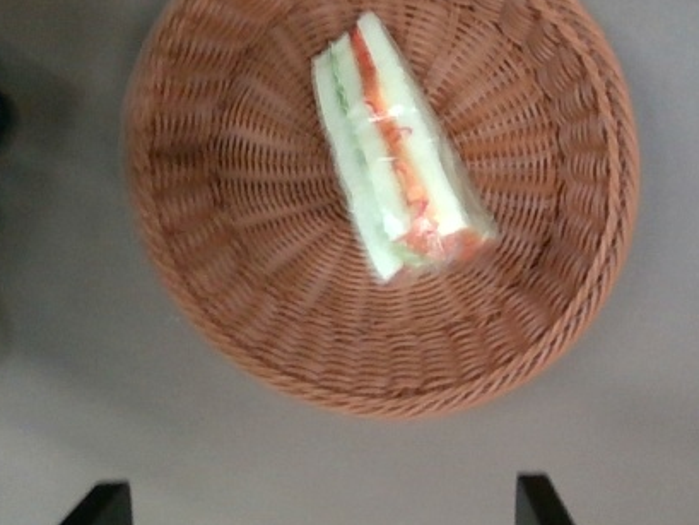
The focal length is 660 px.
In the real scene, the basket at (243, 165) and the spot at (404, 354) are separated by 0.158 metres, point to point.
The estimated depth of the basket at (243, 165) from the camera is 0.421 metres.
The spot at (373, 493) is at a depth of 0.495 metres.
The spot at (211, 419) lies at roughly 0.506 metres from the camera.
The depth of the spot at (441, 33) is 0.376 metres.
